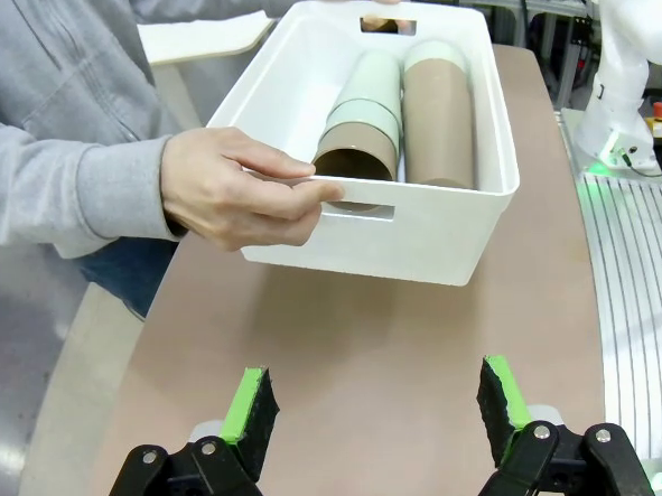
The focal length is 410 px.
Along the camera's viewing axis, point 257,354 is 18.8 inches out.
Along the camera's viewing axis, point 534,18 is 80.6 inches out.
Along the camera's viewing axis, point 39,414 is 55.0 inches out.
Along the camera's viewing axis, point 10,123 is 13.8 inches out.
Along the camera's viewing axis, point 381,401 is 16.8 inches out.
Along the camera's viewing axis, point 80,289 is 70.4 inches out.
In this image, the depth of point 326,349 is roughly 18.5 inches.
